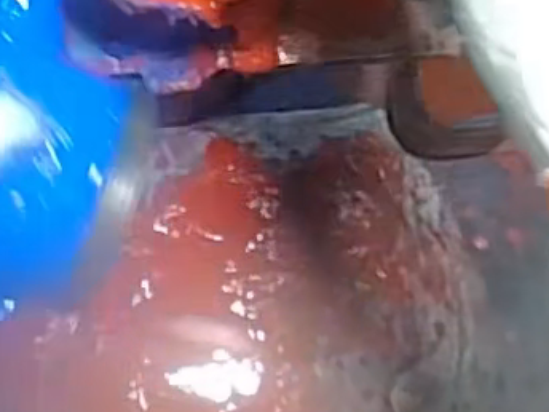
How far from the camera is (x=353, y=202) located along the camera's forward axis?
72.8 cm

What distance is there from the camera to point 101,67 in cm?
49.9

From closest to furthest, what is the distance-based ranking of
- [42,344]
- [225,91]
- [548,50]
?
[548,50]
[42,344]
[225,91]

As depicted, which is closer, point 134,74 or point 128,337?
point 134,74

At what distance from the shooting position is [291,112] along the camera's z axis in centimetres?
73.3

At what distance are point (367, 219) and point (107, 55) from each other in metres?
0.295

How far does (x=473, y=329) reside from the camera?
2.343 feet

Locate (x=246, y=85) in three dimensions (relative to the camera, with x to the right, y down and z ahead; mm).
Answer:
(-23, -101, 756)

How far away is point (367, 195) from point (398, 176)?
2.8cm

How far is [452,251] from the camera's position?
28.33 inches

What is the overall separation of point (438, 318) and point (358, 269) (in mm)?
67

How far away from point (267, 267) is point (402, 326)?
108 millimetres

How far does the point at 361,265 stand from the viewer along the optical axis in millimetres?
717

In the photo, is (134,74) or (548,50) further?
(134,74)

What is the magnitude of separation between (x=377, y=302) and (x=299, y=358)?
73 millimetres

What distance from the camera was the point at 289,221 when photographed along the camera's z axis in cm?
72.1

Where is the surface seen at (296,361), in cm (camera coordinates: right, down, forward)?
(1.4, 11.4, 69.8)

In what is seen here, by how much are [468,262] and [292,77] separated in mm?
199

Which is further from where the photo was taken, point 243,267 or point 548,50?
point 243,267

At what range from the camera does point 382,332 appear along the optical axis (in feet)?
2.320

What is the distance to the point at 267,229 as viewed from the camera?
2.357 feet

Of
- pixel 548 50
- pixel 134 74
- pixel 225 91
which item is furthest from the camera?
pixel 225 91

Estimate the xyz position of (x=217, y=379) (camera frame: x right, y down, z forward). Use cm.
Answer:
(-4.3, 12.7, 69.2)
